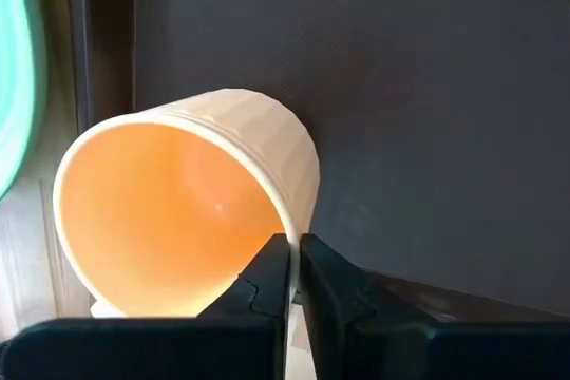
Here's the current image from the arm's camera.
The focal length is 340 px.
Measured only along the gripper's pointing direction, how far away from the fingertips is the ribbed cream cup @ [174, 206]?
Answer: Estimated 0.063m.
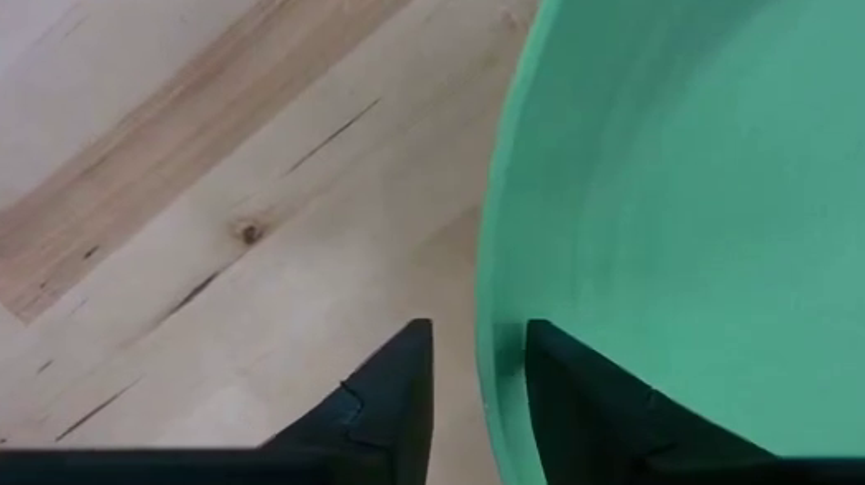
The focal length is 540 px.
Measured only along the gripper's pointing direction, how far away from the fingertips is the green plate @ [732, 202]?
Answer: Estimated 0.017m.
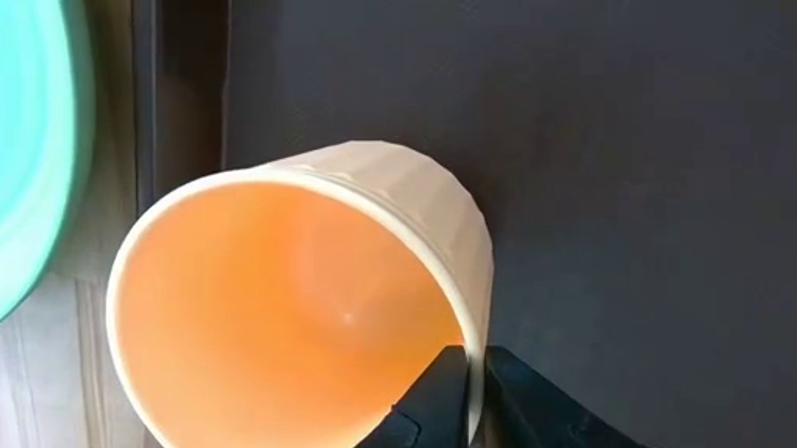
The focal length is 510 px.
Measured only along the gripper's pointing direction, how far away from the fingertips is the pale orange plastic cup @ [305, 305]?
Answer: Estimated 0.054m.
